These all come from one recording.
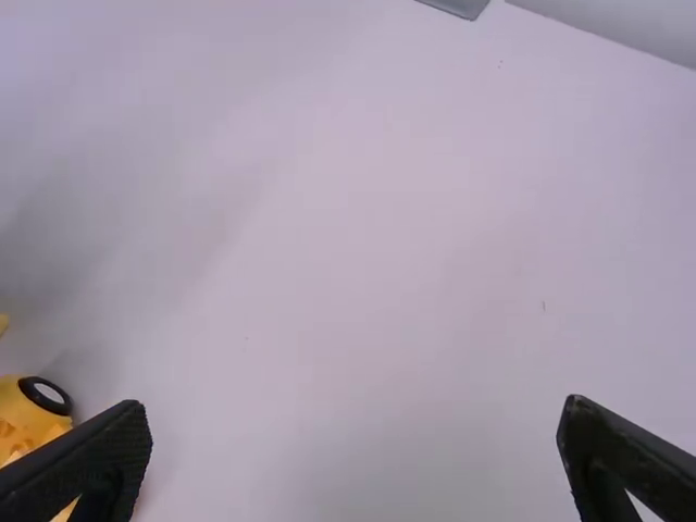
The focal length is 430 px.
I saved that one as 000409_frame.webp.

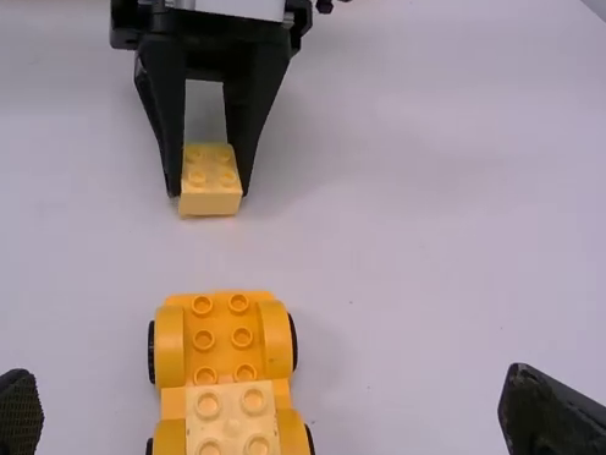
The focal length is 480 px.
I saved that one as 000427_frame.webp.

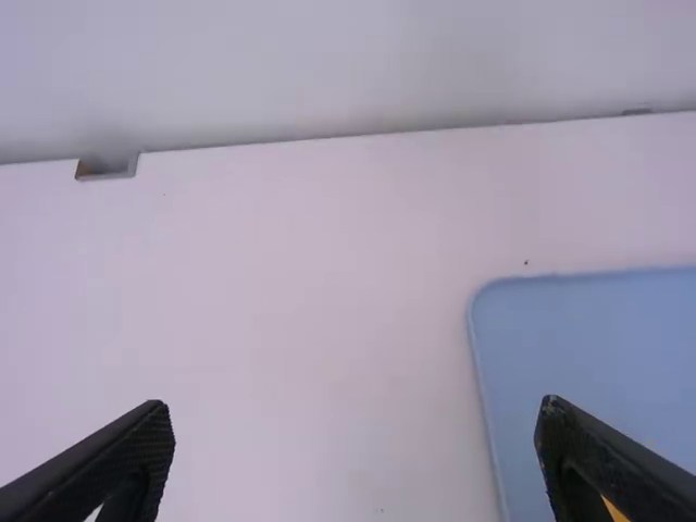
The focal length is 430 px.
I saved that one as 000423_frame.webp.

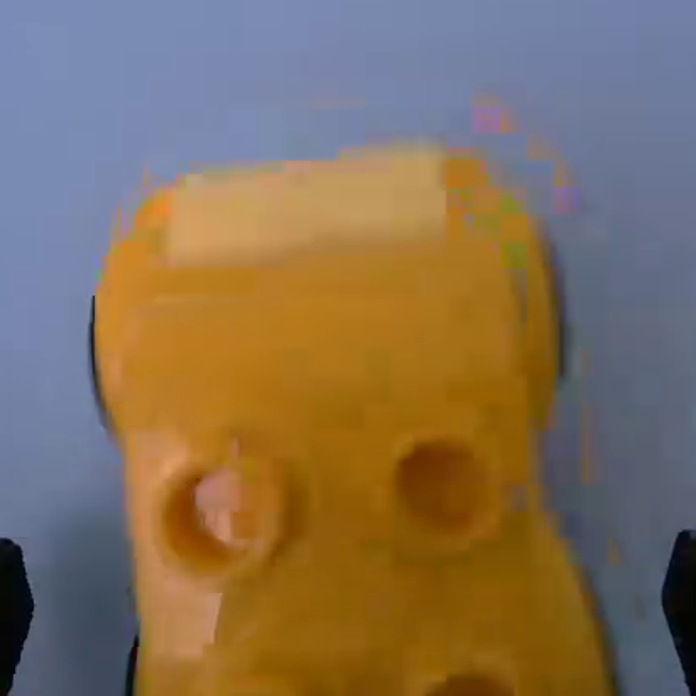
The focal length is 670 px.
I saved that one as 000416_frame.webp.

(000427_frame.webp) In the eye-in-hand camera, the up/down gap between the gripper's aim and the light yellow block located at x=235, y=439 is 2.6in down.
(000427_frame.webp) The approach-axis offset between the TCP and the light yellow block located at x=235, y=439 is 1.7in.
